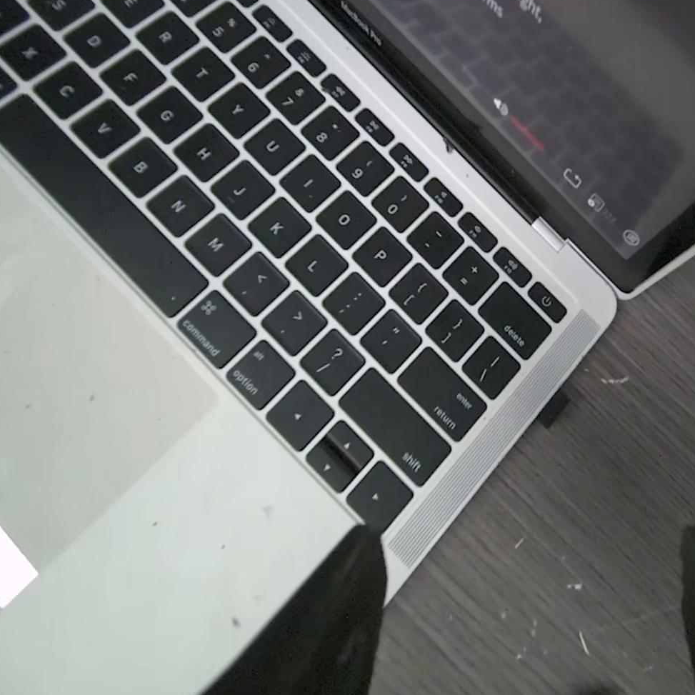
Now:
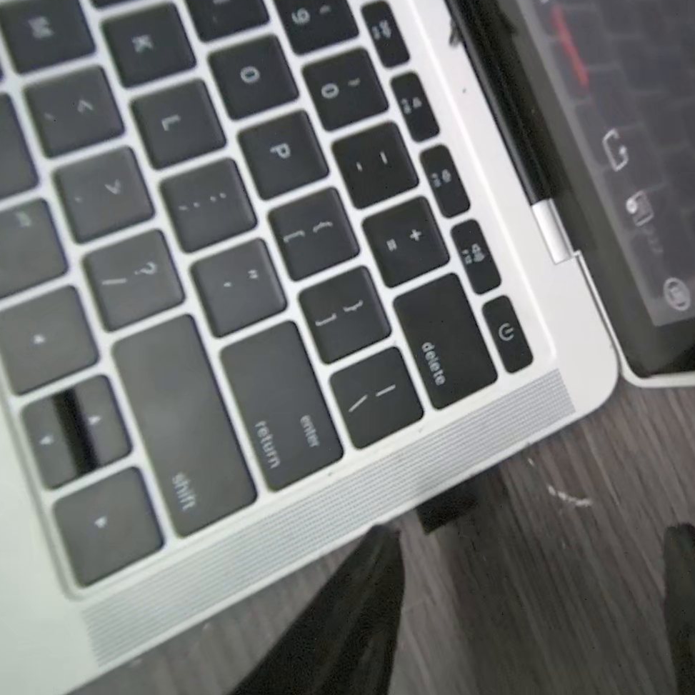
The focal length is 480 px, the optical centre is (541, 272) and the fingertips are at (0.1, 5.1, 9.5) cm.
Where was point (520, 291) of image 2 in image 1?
[544, 275]
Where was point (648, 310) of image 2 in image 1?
[619, 253]
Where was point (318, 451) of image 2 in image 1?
[473, 409]
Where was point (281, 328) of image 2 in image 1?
[423, 353]
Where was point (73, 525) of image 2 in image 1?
[361, 504]
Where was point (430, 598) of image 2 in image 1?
[561, 467]
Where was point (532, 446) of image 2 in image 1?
[583, 359]
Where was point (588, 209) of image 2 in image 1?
[563, 213]
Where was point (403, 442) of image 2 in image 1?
[515, 385]
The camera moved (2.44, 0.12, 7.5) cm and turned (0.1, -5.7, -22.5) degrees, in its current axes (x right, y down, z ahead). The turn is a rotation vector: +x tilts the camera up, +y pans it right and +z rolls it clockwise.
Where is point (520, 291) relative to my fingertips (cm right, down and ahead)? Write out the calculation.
In image 1: (544, 275)
Lens distortion: small
Without the rotation = (544, 275) rotated by (-0.1, 5.7, 22.5) degrees = (589, 286)
Shift in x = 589 − 520 = 69 px
Pixels from centre = 589 − 541 = 48 px
Depth = (focal length × move right − pixels from centre × move ahead) ÷ shift = (480 × 2.44 − 48 × 7.5) ÷ 69 = (1171.2 − 360) ÷ 69 = 811.2 ÷ 69 = 11.8 cm
Right of the camera = (x − centre x) × depth ÷ focal length = (520 − 541) × 11.8 ÷ 480 = -0.5 cm
Down from the camera = (y − centre y) × depth ÷ focal length = (291 − 272) × 11.8 ÷ 480 = 0.5 cm
From the fingertips = (right, down, depth) − fingertips = (-0.5, 0.5, 11.8) − (0.1, 5.1, 9.5) = (-0.6, -4.6, 2.3) cm
Would the fingertips close on that exact spot? no
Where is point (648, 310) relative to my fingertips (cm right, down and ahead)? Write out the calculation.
In image 1: (619, 253)
Lens distortion: small, but non-square pixels can throw off triangulation
Depth by eye ≈ 10.1 cm
Right of the camera = (x − centre x) × depth ÷ focal length = (648 − 541) × 10.1 ÷ 480 = 2.3 cm
Down from the camera = (y − centre y) × depth ÷ focal length = (310 − 272) × 10.1 ÷ 480 = 0.8 cm
From the fingertips = (right, down, depth) − fingertips = (2.3, 0.8, 10.1) − (0.1, 5.1, 9.5) = (2.2, -4.3, 0.6) cm
Would the fingertips close on that exact spot? no
